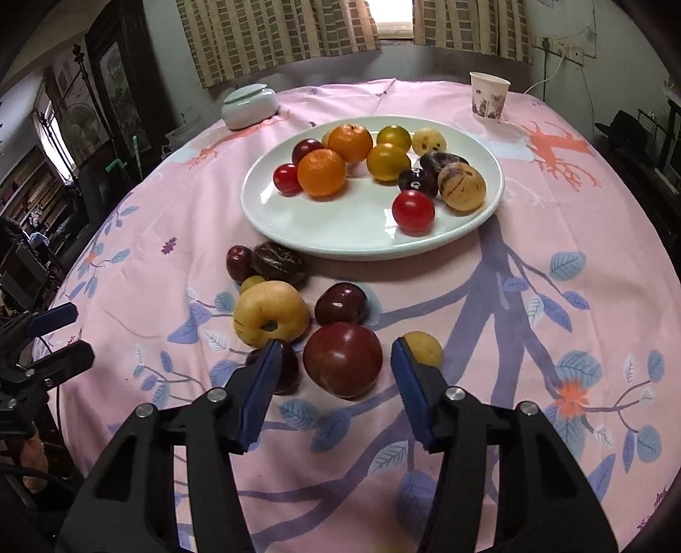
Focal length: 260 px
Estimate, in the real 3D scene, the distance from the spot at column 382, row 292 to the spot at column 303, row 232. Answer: 8.8 cm.
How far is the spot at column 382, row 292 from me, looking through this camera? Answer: 17.8 cm.
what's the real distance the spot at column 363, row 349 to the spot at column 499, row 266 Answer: 12.6 cm.
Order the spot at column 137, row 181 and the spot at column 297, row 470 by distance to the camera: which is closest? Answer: The spot at column 297, row 470.
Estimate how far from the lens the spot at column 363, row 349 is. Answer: 12.2 cm.
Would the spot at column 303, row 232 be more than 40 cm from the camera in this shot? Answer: Nope.
